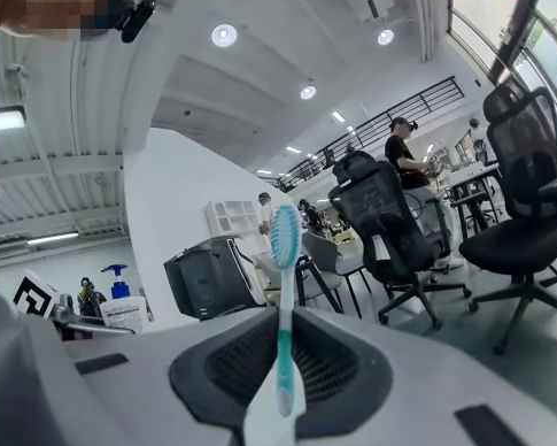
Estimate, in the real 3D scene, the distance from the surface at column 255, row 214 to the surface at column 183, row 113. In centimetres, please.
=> ~459.7 centimetres
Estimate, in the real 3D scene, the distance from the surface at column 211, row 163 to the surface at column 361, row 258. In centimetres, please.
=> ~341.3 centimetres
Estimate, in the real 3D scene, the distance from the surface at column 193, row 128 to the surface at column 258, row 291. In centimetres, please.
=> ~637.5 centimetres
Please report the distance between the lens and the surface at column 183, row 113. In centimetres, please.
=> ~485.7 centimetres
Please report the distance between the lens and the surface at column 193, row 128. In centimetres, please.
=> ~556.5 centimetres
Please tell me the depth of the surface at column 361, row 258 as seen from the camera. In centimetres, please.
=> ~142.3 centimetres
